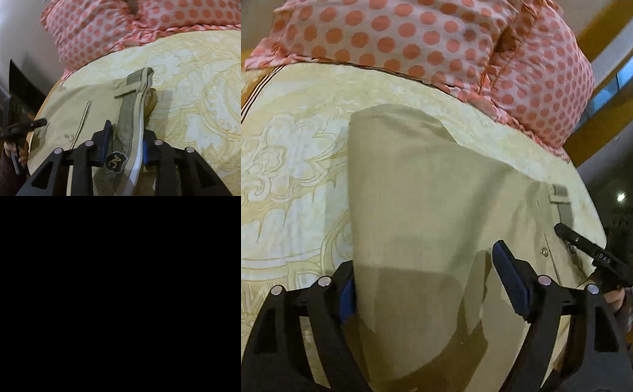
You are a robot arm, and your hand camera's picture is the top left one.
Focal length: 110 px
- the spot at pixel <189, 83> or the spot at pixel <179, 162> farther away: spot at pixel <189, 83>
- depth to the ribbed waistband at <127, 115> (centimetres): 11.3
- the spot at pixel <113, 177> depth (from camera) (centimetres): 7.5
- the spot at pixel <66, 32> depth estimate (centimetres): 36.5
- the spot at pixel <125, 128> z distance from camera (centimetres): 10.4
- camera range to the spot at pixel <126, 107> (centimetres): 12.1
